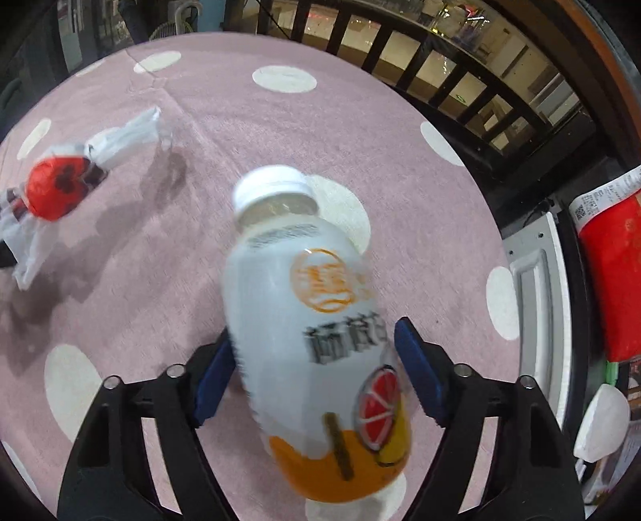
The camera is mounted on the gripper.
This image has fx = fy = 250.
Of pixel (254, 447) and pixel (307, 74), is the latter farther from the camera? yes
Work out how far pixel (272, 110) is from the camera's viewpoint. 18.9 centimetres
Depth reading at pixel (516, 264)? 34.8 centimetres
How far does pixel (415, 156) lie from the point of view of this shot? 21.4 centimetres
